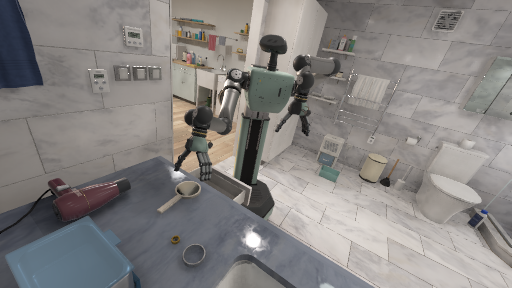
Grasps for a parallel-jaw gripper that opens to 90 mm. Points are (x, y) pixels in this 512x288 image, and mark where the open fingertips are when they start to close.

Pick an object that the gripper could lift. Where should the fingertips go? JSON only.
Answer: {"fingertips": [[177, 258], [209, 254]]}

